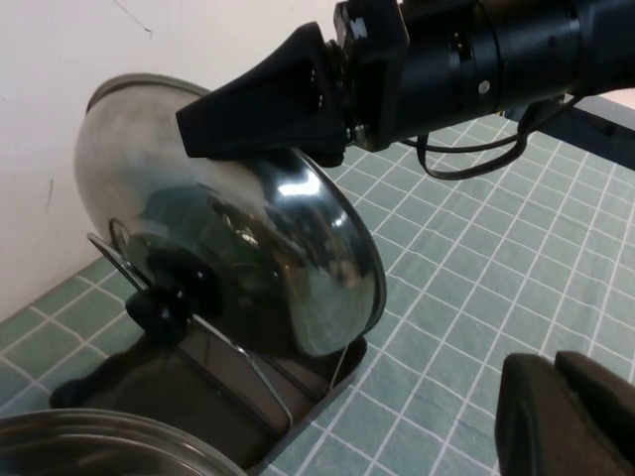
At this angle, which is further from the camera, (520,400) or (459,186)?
(459,186)

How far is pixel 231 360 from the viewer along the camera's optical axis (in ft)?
1.68

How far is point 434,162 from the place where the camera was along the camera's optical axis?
80.1 cm

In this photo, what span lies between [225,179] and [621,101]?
37.54 inches

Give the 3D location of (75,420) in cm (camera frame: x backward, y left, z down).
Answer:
(-30.2, 11.9, 8.8)

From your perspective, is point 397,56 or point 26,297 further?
point 26,297

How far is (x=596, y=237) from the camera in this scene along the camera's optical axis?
0.72 metres

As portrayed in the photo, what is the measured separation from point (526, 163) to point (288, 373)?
1.654 ft

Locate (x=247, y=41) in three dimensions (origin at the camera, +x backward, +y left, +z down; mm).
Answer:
(-636, 70, -217)

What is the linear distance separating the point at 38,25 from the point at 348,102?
11.37 inches

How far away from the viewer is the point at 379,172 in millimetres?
763

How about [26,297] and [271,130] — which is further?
[26,297]

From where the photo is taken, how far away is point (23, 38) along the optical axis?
1.395ft

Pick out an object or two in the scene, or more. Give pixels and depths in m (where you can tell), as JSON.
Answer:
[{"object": "rack", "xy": [190, 392], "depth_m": 0.483}, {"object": "lid", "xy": [229, 228]}]

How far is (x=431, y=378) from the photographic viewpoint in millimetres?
523

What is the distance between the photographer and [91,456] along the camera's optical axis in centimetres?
30.9

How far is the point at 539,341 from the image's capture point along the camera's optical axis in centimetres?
57.7

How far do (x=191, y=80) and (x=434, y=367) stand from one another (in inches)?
14.10
